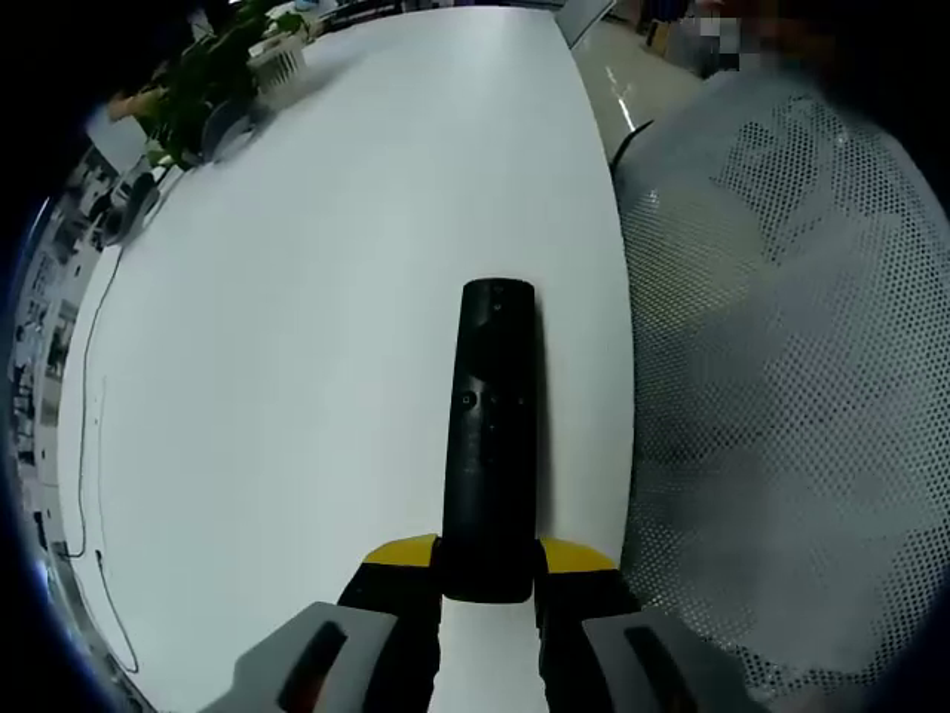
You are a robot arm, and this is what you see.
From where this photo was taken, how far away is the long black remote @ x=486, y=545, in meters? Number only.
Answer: 0.104
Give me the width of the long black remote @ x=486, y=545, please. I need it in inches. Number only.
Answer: 1.3
